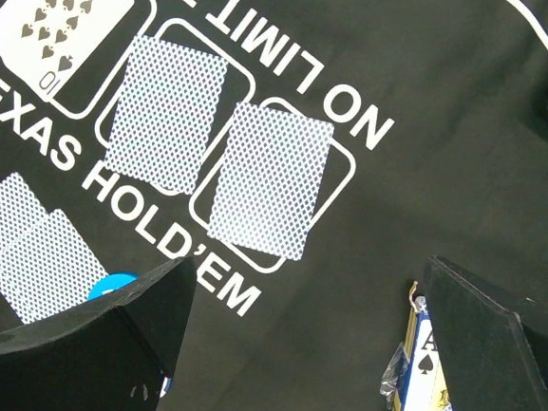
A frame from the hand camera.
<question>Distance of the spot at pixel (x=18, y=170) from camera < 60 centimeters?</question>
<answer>yes</answer>
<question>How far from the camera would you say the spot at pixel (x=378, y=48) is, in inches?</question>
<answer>9.4 inches or so.</answer>
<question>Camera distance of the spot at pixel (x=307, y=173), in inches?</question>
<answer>About 10.0 inches.</answer>
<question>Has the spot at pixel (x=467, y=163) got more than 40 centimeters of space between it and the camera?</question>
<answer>no</answer>
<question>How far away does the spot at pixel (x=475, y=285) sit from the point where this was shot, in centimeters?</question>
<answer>The camera is 10.8 centimeters from the spot at pixel (x=475, y=285).</answer>
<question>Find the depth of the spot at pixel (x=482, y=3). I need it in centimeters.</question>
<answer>Estimated at 22.7 centimeters.</answer>
